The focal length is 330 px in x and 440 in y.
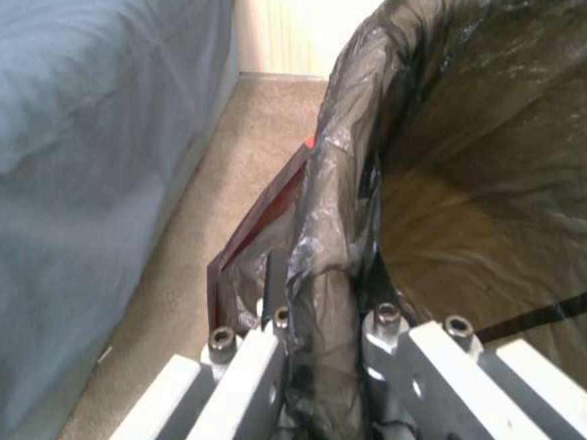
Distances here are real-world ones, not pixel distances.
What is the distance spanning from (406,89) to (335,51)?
0.745m

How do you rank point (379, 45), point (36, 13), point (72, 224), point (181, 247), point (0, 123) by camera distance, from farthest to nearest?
1. point (181, 247)
2. point (36, 13)
3. point (72, 224)
4. point (0, 123)
5. point (379, 45)

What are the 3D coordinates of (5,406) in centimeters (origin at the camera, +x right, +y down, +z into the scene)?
(-23.2, 11.2, 25.1)

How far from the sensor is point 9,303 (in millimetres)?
245

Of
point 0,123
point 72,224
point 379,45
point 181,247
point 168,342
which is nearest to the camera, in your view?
point 379,45

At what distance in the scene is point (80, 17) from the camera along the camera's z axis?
0.364 metres

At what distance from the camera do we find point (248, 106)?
2.707 ft

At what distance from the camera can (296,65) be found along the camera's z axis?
884 mm

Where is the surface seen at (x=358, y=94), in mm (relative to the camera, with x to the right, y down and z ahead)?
(25, -37, 128)

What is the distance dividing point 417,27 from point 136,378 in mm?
456

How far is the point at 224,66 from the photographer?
690 mm

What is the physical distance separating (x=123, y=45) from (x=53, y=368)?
0.271 meters

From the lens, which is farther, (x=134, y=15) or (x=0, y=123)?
(x=134, y=15)

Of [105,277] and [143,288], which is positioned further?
[143,288]

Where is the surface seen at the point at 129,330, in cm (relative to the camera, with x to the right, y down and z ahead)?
(-24.8, 12.5, 47.9)

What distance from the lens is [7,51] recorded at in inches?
12.28

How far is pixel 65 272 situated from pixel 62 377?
0.242ft

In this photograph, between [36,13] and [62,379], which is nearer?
[62,379]

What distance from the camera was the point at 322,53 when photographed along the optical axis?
85.2cm

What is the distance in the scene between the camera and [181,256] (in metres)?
0.556

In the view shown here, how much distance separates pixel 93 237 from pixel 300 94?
628 mm

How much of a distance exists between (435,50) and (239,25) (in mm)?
784

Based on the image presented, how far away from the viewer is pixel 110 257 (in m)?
0.339
